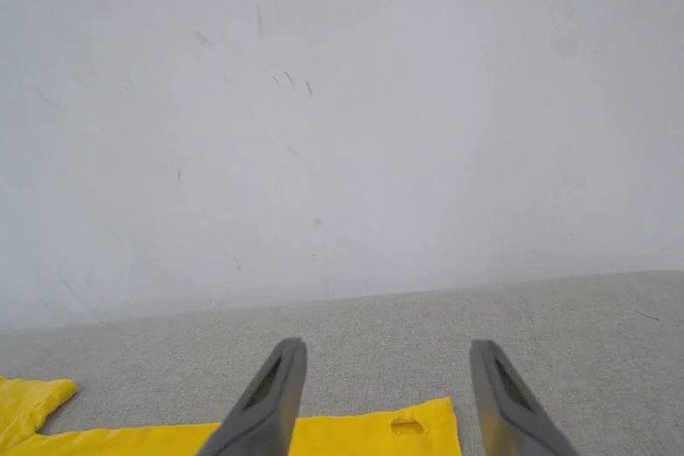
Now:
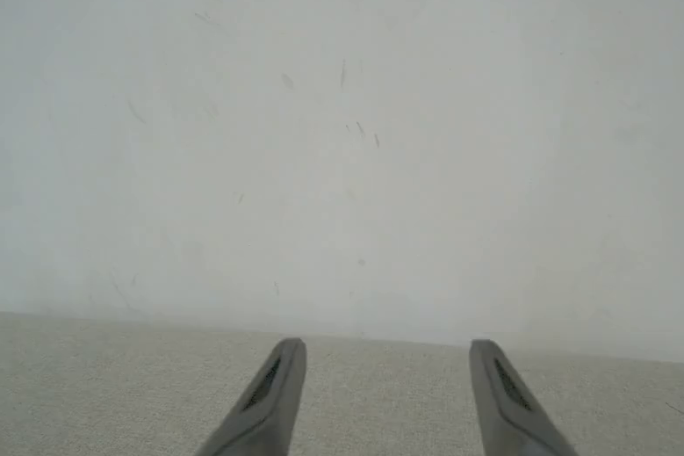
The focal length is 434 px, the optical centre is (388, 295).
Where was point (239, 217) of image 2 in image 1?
[182, 194]
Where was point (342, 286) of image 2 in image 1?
[304, 249]
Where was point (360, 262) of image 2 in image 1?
[317, 221]
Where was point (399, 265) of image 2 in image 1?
[357, 218]
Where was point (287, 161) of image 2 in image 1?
[220, 125]
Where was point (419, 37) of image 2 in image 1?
out of view
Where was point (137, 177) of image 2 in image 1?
[64, 168]
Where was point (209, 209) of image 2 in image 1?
[148, 191]
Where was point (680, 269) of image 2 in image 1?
[637, 177]
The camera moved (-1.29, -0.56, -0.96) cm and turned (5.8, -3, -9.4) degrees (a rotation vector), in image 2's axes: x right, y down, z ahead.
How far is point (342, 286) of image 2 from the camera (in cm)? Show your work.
In image 1: (304, 249)
Lens distortion: small
Without the rotation = (304, 249) rotated by (-5.8, 3, 9.4) degrees = (333, 282)
Shift in x = 333 - 342 = -9 px, too small to triangulate
Depth ≈ 60.9 cm
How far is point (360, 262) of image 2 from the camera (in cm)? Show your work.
In image 1: (317, 221)
Lens distortion: small
Without the rotation = (317, 221) rotated by (-5.8, 3, 9.4) degrees = (350, 257)
Shift in x = 350 - 360 = -10 px
Pixels from centre = 350 - 388 = -38 px
Depth = (focal length · move right - pixels from centre · move ahead) / shift = (434 · (-1.29) - (-38) · (-0.96)) / (-10) = (-559.86 - 36.48) / (-10) = -596.34 / (-10) = 59.6 cm
